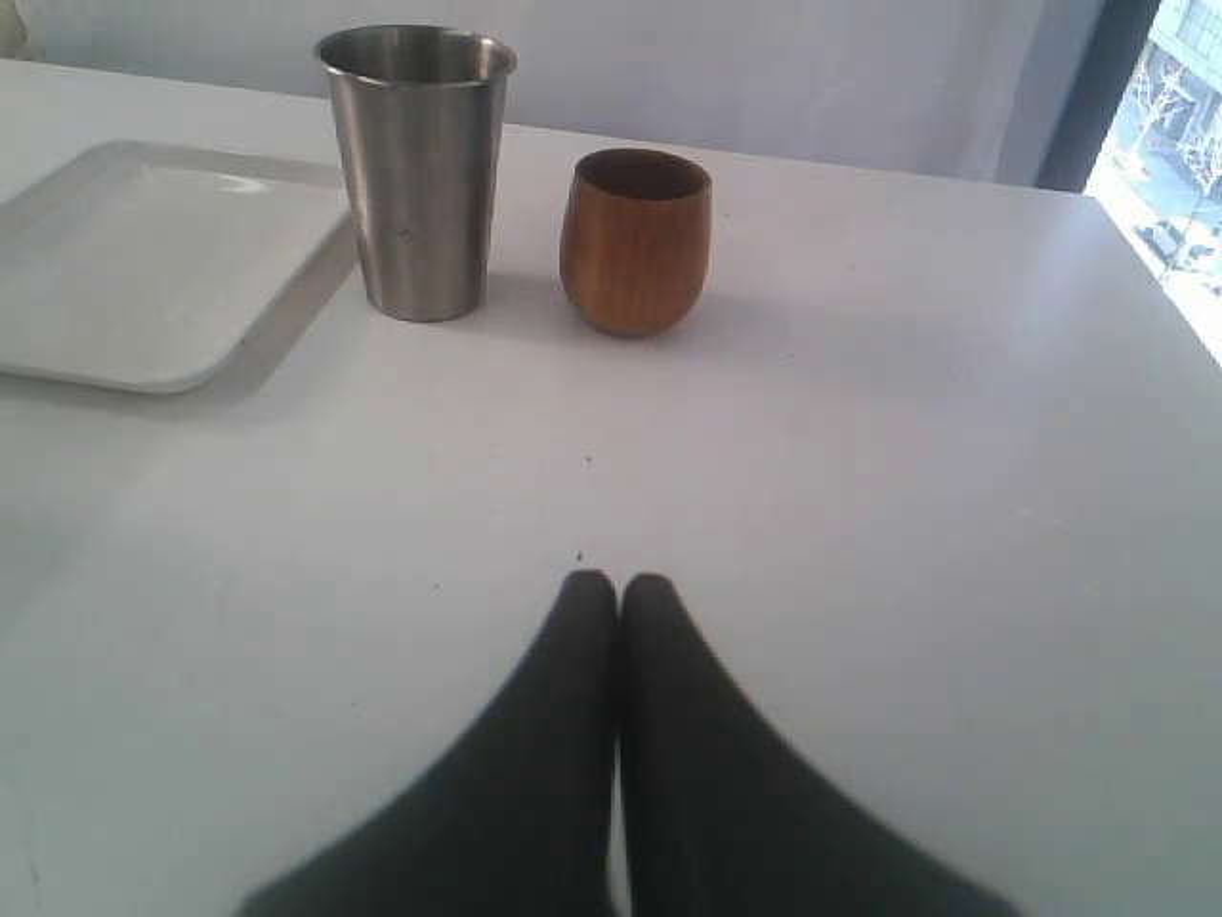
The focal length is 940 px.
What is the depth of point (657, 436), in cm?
42.6
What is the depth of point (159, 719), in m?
0.288
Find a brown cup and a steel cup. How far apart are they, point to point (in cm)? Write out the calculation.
Brown cup: at (634, 237), depth ≈ 44.6 cm
Steel cup: at (417, 172), depth ≈ 42.5 cm
Offset in the image plane ≈ 10.2 cm
Depth offset = 44.6 - 42.5 = 2.1 cm
Total distance = √(offset in the image plane² + depth offset²) = √(10.2² + 2.1²) = 10.4 cm
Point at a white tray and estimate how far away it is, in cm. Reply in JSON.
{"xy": [134, 268], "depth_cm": 50.8}
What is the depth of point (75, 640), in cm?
30.9
